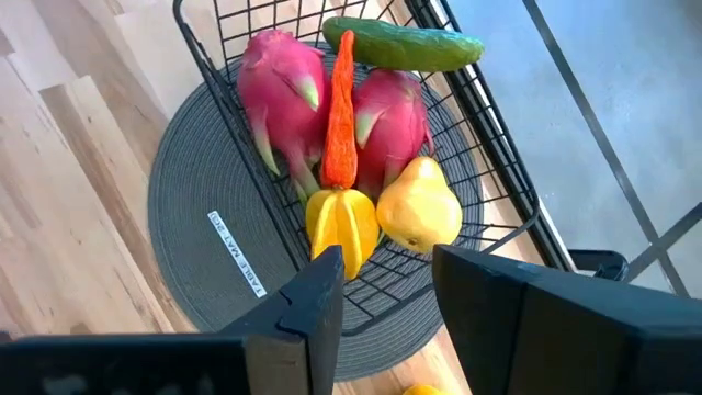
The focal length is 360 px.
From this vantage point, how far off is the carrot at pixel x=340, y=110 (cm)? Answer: 31.9
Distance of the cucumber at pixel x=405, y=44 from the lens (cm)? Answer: 33.5
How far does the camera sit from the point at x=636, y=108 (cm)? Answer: 199.4
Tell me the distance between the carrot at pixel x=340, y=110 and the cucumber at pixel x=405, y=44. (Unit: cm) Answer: 9.2
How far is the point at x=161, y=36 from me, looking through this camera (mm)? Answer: 368
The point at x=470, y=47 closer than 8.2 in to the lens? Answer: No
